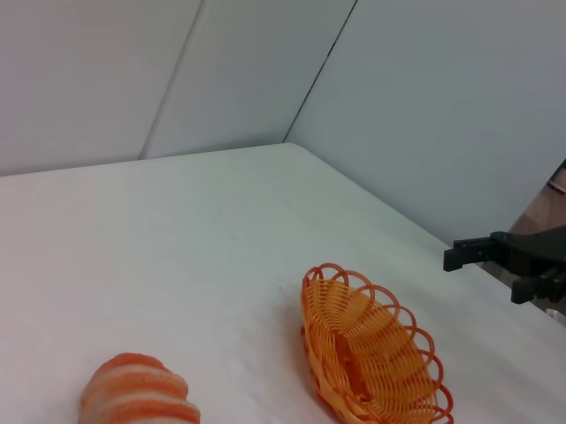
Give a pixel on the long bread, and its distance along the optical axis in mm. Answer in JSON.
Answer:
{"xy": [137, 392], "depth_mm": 279}

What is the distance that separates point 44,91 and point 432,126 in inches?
22.81

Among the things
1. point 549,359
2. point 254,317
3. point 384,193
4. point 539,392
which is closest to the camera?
point 254,317

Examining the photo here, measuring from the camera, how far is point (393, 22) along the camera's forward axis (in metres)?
0.83

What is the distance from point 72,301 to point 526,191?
0.66 metres

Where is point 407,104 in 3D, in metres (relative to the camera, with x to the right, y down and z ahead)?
(0.203, -0.172, 0.844)

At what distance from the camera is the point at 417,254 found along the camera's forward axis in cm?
75.9

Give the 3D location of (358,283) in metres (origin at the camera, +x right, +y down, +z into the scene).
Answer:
(0.090, 0.077, 0.594)

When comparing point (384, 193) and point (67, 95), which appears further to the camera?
point (384, 193)

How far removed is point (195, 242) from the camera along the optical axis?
20.36 inches

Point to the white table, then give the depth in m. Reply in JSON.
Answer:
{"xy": [178, 239], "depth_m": 0.506}

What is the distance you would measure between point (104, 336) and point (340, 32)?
0.66 metres

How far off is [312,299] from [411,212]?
1.515 feet

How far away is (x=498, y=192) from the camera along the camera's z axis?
80.9 centimetres

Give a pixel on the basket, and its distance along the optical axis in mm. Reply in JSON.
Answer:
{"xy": [371, 354], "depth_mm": 461}

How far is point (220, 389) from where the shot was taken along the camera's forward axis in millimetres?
374

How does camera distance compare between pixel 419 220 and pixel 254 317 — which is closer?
pixel 254 317

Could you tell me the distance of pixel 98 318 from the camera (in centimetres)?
37.8

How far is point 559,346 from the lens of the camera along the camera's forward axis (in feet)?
2.33

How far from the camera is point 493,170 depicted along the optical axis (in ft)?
2.64
